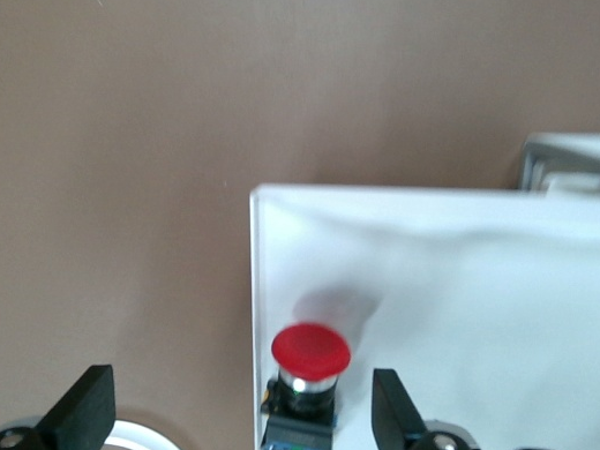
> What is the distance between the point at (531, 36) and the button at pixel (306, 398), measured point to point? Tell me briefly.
Estimated: 28.5 cm.
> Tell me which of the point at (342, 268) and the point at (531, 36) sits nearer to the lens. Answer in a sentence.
The point at (342, 268) is closer to the camera.
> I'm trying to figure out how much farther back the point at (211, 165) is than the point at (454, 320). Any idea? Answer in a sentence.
The point at (211, 165) sits 14.1 cm further back.
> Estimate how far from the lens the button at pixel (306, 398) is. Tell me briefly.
20.8 cm from the camera.
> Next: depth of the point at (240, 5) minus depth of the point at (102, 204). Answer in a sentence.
Depth difference is -5.9 cm.
